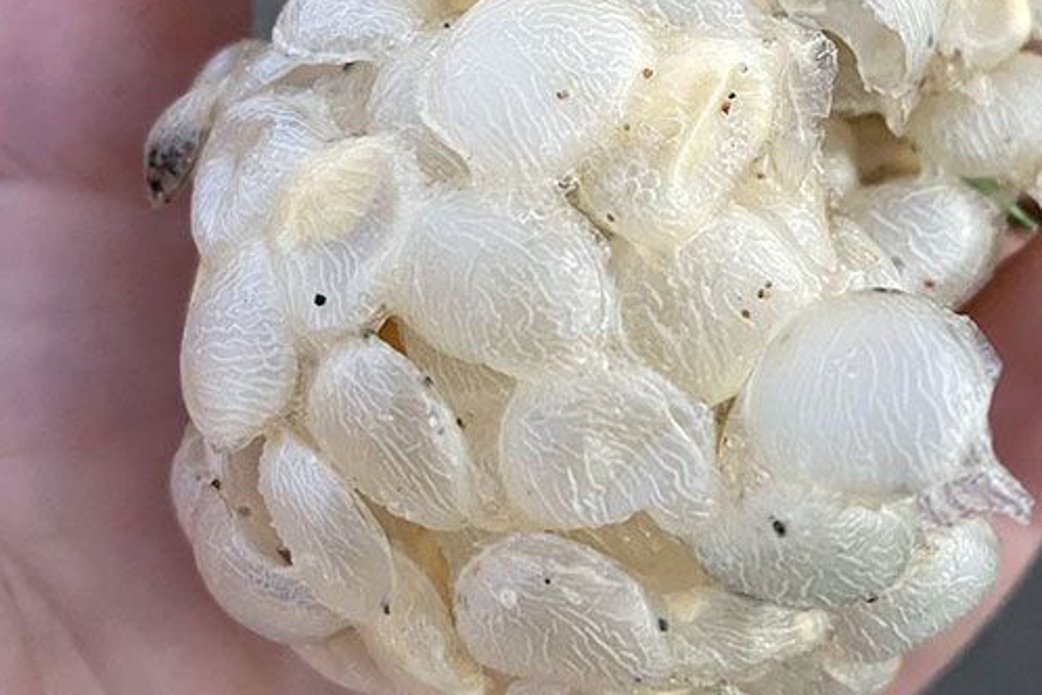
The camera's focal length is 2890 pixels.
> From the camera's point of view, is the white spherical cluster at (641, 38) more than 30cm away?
No
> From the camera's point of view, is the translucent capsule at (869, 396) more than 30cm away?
No
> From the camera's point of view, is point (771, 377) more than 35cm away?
No
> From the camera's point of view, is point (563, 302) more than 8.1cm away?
Yes
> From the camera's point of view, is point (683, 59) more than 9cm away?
Yes
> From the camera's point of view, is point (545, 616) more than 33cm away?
No
